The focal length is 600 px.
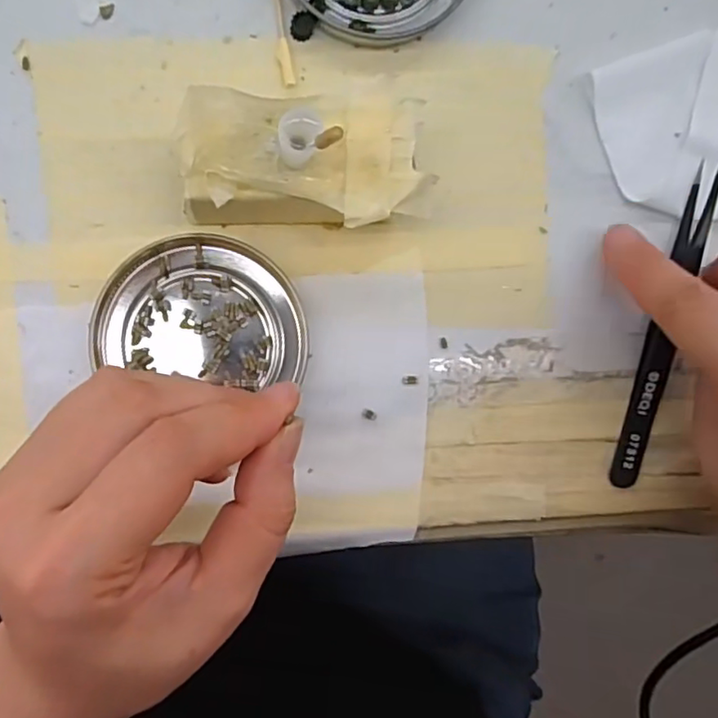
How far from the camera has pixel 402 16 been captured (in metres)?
0.248

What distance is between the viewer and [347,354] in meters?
0.238

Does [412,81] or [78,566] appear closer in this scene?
[78,566]

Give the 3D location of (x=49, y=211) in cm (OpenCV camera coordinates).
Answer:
(-11.9, -5.6, 22.1)

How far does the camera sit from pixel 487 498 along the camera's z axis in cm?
24.5

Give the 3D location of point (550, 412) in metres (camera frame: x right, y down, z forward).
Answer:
(0.075, 0.023, 0.251)

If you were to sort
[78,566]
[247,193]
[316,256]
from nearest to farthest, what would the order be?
1. [78,566]
2. [247,193]
3. [316,256]

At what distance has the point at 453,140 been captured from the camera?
0.251 m

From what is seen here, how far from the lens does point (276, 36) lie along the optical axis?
23.9cm

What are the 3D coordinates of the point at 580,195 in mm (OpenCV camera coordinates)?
(86, -63, 257)

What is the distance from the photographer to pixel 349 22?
0.242m

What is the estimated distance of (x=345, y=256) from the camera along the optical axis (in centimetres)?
24.0

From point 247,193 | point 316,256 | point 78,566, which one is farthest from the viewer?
point 316,256

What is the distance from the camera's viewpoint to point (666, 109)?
0.864 feet

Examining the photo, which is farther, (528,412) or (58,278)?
(528,412)

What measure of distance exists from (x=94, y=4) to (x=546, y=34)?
177 mm

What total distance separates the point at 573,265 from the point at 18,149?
220mm

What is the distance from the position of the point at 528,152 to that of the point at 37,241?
19.5 cm

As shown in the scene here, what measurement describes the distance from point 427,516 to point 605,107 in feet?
0.580

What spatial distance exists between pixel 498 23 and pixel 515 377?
0.458 feet

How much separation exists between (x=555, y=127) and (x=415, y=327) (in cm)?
9.7

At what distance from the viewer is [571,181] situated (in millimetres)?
257

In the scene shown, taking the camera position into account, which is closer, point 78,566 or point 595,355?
point 78,566
